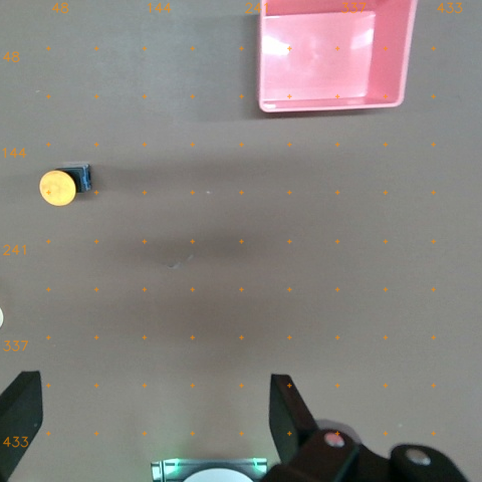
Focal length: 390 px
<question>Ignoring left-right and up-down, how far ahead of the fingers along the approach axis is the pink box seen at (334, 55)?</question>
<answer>roughly 30.4 cm</answer>
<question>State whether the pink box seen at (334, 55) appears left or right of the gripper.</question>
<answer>right</answer>
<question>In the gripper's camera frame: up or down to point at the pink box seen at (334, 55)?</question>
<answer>up</answer>
